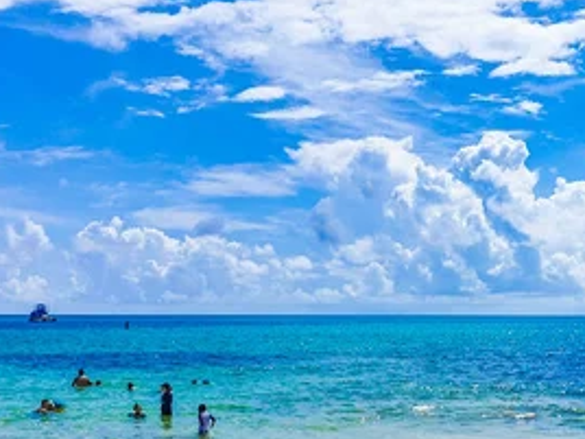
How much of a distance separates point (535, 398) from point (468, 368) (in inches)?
989

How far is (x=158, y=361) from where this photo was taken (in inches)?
3061

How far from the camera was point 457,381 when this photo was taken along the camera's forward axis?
51.8 meters

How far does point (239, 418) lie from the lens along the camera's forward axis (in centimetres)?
3333

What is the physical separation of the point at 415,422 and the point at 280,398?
10.9m

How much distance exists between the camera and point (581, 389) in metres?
45.3

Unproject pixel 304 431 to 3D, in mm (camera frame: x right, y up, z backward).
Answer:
(409, -6952, -29671)

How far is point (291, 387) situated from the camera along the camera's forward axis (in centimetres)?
4804

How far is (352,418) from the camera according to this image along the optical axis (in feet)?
110

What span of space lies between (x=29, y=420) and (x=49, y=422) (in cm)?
106

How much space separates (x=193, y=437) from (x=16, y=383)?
1095 inches

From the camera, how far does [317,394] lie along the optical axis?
144 ft

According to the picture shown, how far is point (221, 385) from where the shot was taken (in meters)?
50.0

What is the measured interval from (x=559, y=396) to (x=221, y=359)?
42630 mm

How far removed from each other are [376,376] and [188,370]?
599 inches

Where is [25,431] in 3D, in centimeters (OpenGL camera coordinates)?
(-854, -684, -3001)

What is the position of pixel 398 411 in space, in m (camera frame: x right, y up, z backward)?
(4.18, -7.59, -35.38)

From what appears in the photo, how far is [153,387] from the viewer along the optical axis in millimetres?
49671
